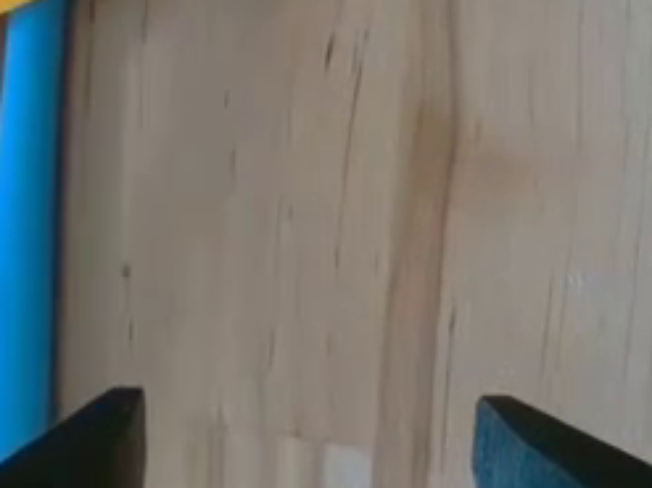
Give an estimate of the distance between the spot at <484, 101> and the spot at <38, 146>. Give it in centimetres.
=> 9.3 cm.
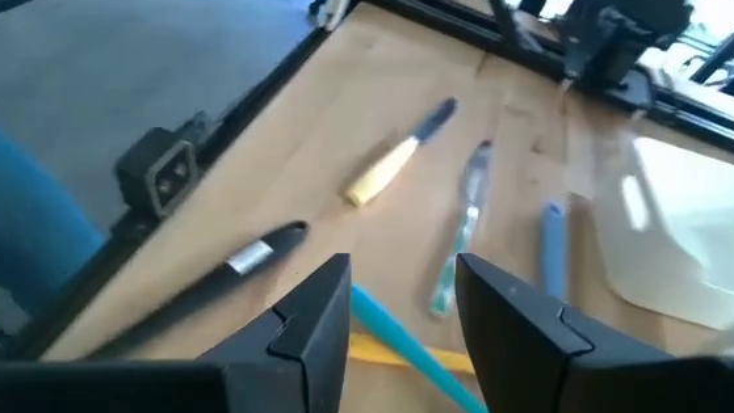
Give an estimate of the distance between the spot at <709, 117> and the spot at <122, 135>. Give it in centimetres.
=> 153.3 cm.
